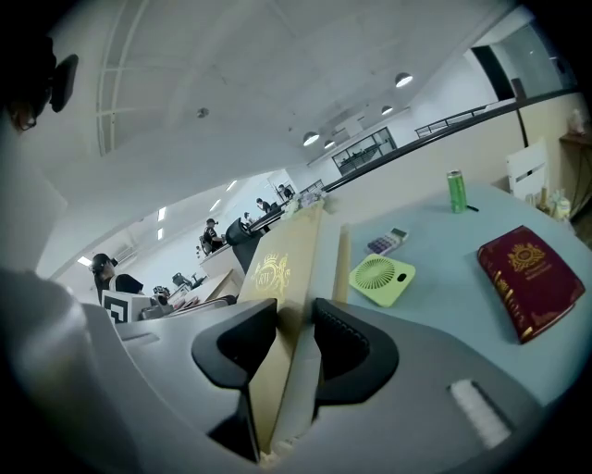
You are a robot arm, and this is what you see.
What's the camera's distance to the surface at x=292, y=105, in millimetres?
I'd estimate 3051 mm.
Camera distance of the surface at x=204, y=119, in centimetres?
It's about 209.1 cm away.
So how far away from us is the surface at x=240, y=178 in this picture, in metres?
Around 3.153 m.
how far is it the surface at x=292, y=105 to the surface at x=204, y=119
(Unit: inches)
Just about 91.6 in.
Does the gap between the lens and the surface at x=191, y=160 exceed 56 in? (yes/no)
yes
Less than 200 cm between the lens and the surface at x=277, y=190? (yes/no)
no
